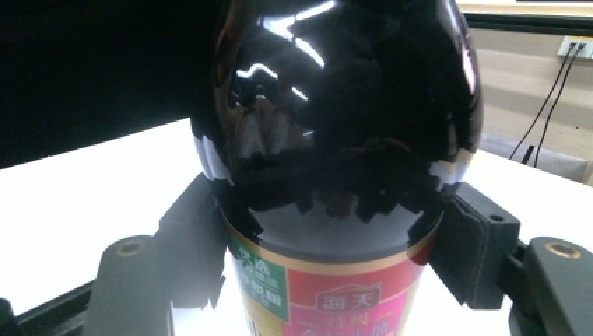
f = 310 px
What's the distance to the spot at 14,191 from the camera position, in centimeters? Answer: ~31.8 centimeters
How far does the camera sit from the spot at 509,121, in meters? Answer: ~1.193 meters
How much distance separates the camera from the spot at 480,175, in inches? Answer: ~13.4 inches
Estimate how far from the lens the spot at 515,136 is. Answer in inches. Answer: ~47.2 inches
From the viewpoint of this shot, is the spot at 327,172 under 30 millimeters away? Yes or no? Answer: no
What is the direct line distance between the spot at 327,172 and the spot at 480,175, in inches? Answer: ~14.0 inches
